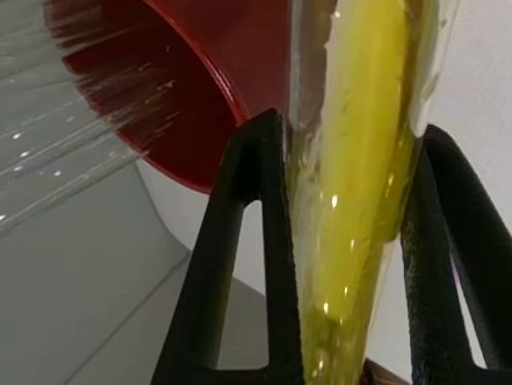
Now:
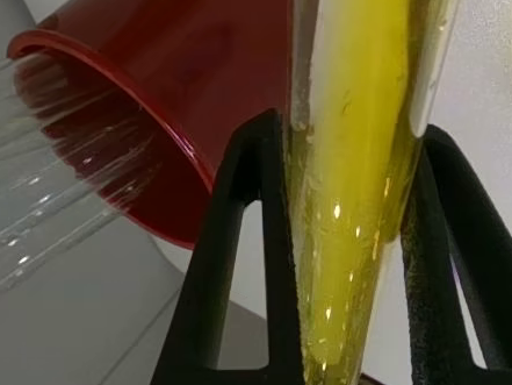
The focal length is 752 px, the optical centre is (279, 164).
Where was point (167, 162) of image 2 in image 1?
[187, 110]
